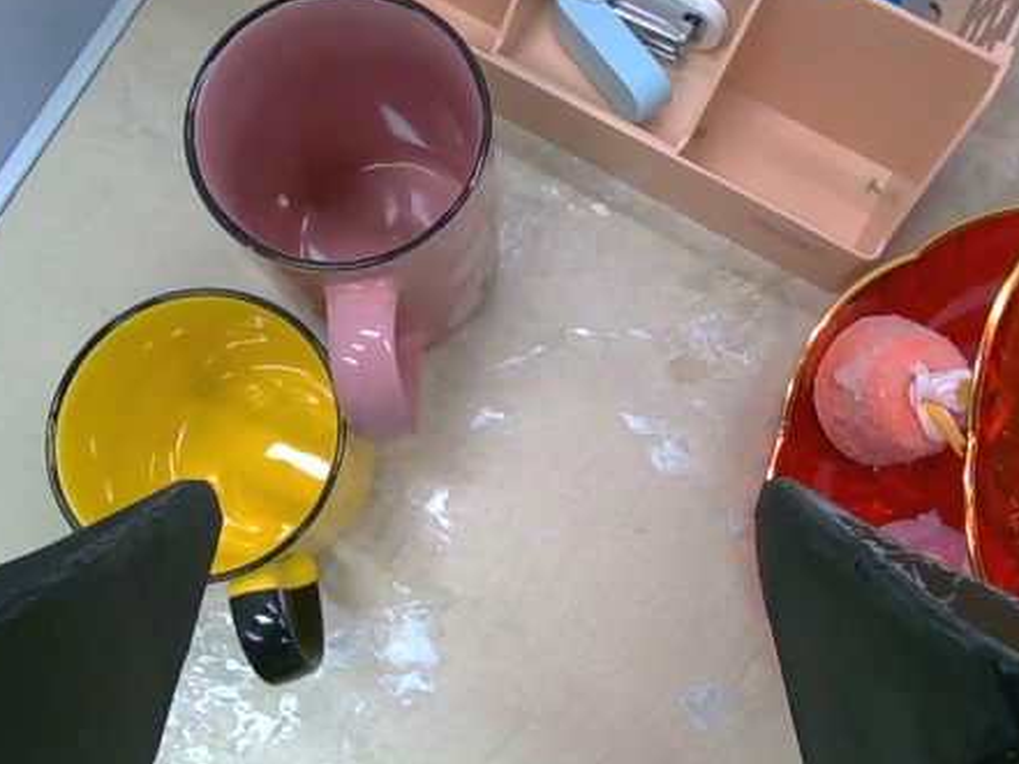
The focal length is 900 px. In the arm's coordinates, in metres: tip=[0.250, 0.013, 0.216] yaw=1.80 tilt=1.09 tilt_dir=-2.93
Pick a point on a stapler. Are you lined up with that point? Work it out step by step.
Stapler: pixel (631, 17)
Where the gripper would land if lowered straight down: (496, 549)
Offset right in the picture ~ 0.051 m
Offset up in the picture ~ 0.196 m
Picture right, in the arm's axes = (cos(yaw), sin(yaw)) = (cos(1.80), sin(1.80)) = (-0.227, 0.974)
Picture up, in the arm's axes = (-sin(yaw), cos(yaw)) = (-0.974, -0.227)
Move = offset right * picture right + offset up * picture up = 0.051 * (-0.227, 0.974) + 0.196 * (-0.974, -0.227) = (-0.202, 0.005) m
Target = tip + move = (0.250, 0.013) + (-0.202, 0.005) = (0.048, 0.018) m
Length of the move = sqrt((-0.202)**2 + 0.005**2) = 0.202 m
Lined up (within 0.02 m)? 0.202 >= 0.02, so no
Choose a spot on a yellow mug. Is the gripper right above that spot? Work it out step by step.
Yellow mug: pixel (202, 386)
Where the gripper would land if lowered straight down: (496, 549)
Offset right in the picture ~ -0.109 m
Offset up in the picture ~ 0.058 m
Picture right, in the arm's axes = (cos(yaw), sin(yaw)) = (cos(1.80), sin(1.80)) = (-0.227, 0.974)
Picture up, in the arm's axes = (-sin(yaw), cos(yaw)) = (-0.974, -0.227)
Move = offset right * picture right + offset up * picture up = -0.109 * (-0.227, 0.974) + 0.058 * (-0.974, -0.227) = (-0.032, -0.119) m
Target = tip + move = (0.250, 0.013) + (-0.032, -0.119) = (0.218, -0.106) m
Length of the move = sqrt((-0.032)**2 + (-0.119)**2) = 0.123 m
Lined up (within 0.02 m)? 0.123 >= 0.02, so no
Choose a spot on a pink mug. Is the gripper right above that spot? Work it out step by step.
Pink mug: pixel (340, 109)
Where the gripper would land if lowered straight down: (496, 549)
Offset right in the picture ~ -0.054 m
Offset up in the picture ~ 0.146 m
Picture right, in the arm's axes = (cos(yaw), sin(yaw)) = (cos(1.80), sin(1.80)) = (-0.227, 0.974)
Picture up, in the arm's axes = (-sin(yaw), cos(yaw)) = (-0.974, -0.227)
Move = offset right * picture right + offset up * picture up = -0.054 * (-0.227, 0.974) + 0.146 * (-0.974, -0.227) = (-0.130, -0.086) m
Target = tip + move = (0.250, 0.013) + (-0.130, -0.086) = (0.120, -0.073) m
Length of the move = sqrt((-0.130)**2 + (-0.086)**2) = 0.156 m
Lined up (within 0.02 m)? 0.156 >= 0.02, so no
